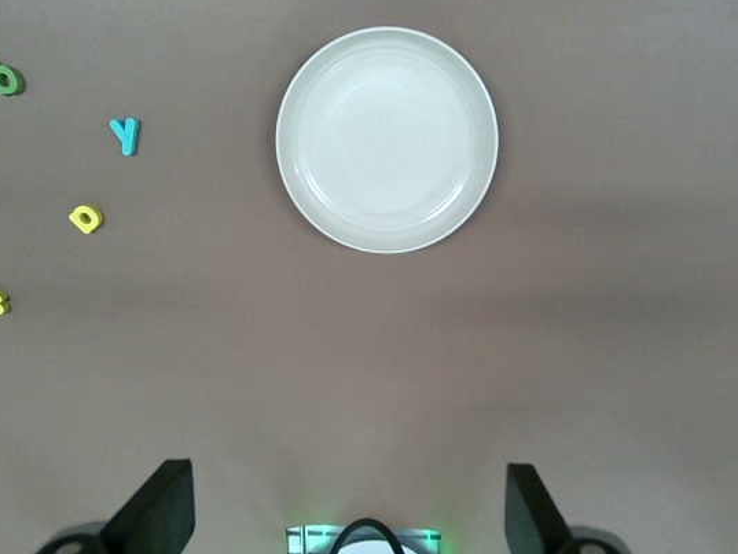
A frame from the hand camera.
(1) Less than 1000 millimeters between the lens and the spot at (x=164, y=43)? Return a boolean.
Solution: true
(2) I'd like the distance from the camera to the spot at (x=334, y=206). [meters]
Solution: About 0.513 meters from the camera.
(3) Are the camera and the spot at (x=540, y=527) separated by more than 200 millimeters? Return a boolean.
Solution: false
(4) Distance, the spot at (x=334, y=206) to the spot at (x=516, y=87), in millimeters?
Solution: Close to 199 millimeters.
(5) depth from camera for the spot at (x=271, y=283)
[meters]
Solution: Roughly 0.554 meters from the viewpoint.
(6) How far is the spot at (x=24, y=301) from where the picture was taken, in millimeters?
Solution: Looks like 572 millimeters.
